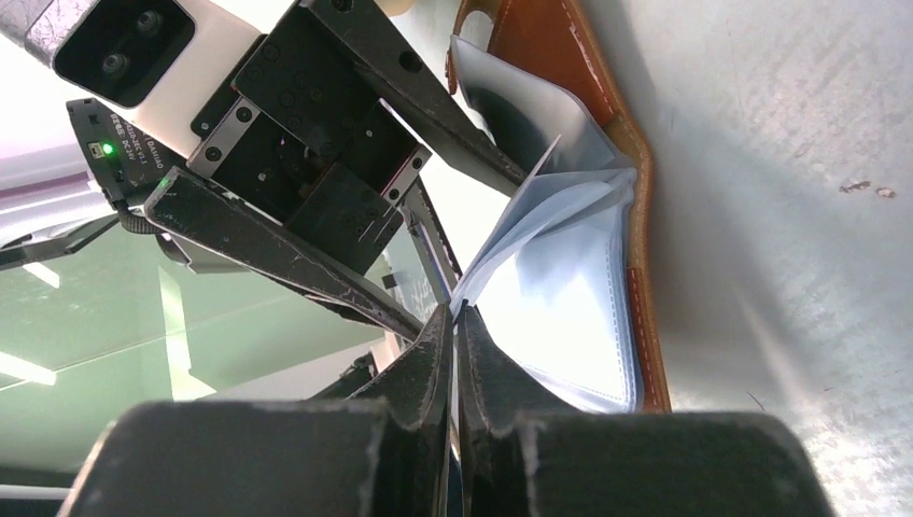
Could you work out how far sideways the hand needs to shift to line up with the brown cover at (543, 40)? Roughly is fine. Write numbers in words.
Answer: right by three centimetres
